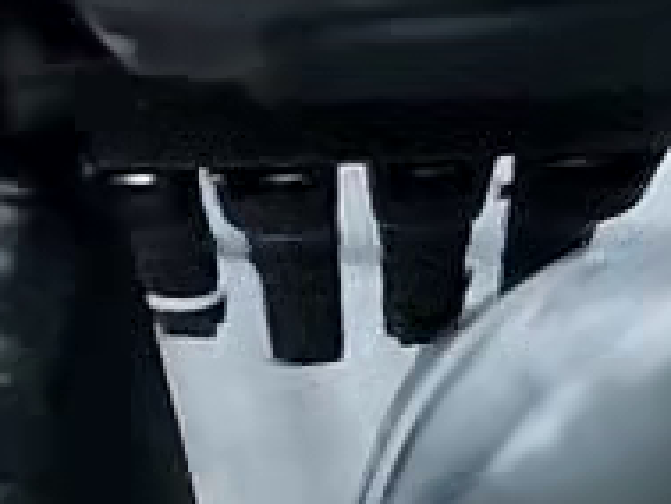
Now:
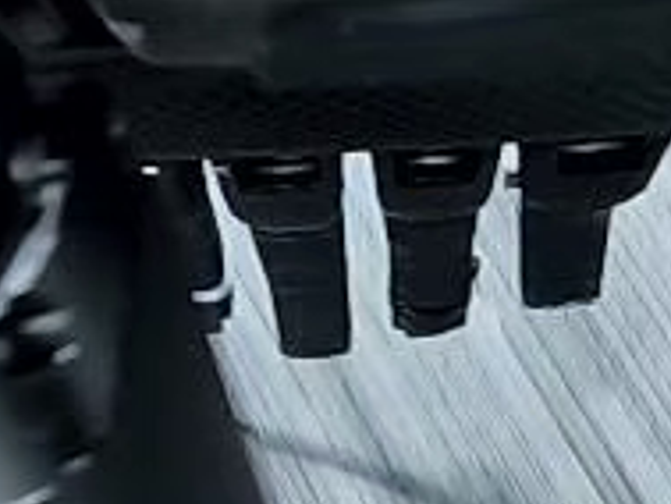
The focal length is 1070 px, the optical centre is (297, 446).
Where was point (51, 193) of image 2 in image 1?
on the gripper
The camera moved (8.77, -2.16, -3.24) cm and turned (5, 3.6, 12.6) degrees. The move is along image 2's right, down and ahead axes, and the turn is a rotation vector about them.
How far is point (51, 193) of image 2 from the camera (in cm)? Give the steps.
In image 1: it moves with the camera, so can't triangulate
Estimated depth ≈ 5.8 cm
